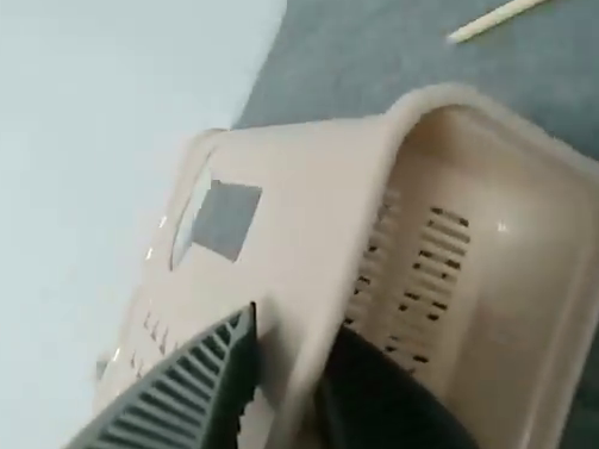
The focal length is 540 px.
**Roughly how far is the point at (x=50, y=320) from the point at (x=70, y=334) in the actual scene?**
0.7 inches

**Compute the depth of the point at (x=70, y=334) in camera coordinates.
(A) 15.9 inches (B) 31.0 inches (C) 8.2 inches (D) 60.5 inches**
A

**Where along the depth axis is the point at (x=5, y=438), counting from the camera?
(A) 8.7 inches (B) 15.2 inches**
B

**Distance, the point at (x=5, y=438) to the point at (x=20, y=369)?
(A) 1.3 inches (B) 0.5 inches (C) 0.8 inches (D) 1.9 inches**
D

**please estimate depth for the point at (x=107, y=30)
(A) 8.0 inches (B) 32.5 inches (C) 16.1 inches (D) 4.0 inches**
C

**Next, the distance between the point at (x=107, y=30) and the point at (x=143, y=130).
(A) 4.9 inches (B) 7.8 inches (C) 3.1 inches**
C

